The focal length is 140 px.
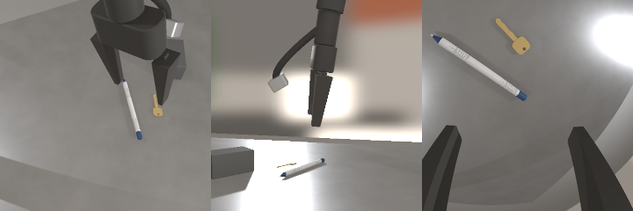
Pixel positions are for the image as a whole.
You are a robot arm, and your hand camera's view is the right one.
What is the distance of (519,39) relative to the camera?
0.146 m

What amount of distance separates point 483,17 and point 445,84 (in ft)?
0.307

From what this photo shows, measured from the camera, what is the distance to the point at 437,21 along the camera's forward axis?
0.350ft

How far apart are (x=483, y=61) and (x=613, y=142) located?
2.325 metres

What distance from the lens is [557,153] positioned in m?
0.299

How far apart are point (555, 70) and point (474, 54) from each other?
109 millimetres

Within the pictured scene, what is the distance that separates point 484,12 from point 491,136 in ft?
0.588

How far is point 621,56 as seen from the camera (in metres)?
0.209

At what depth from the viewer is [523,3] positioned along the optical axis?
0.127 meters

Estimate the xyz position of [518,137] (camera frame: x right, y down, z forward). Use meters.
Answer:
(-0.015, 0.054, 0.231)

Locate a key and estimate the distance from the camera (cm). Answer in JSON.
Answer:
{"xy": [516, 41], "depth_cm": 14.6}

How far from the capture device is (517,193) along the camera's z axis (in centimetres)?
37.4

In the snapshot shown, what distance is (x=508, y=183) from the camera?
12.42 inches

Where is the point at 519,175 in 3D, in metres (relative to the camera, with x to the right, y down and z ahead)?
(-0.017, 0.172, 0.306)

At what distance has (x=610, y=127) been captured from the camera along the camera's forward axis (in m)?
1.547

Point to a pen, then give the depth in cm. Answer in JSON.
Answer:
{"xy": [479, 66], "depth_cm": 14.3}
